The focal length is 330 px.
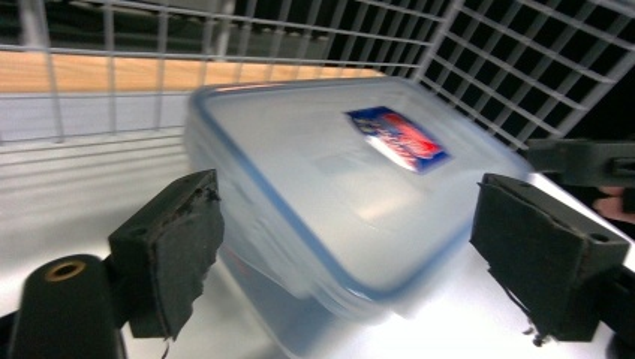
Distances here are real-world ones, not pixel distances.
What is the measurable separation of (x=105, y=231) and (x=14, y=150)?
0.074m

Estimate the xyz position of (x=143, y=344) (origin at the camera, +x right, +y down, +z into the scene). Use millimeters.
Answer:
(-65, 61, 120)

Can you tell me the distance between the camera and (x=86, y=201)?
0.550 feet

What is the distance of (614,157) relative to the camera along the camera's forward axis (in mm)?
171

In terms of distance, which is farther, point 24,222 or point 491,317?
point 491,317

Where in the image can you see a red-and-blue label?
(397, 138)

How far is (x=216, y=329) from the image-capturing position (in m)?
0.145

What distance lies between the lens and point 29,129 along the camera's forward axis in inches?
7.56

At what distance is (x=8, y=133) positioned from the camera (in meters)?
0.185

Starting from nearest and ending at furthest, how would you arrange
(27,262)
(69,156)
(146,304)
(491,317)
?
(146,304) → (27,262) → (69,156) → (491,317)

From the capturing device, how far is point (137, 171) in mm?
194

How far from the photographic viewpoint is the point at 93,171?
7.18 inches

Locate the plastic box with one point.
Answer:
[337, 180]

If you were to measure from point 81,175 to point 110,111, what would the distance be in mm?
68

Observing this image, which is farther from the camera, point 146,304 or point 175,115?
point 175,115

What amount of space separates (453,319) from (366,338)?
67 millimetres

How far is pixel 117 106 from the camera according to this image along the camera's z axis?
0.772 feet

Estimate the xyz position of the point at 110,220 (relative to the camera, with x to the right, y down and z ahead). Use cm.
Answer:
(-10.6, 2.1, 16.4)

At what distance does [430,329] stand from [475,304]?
4.9 cm
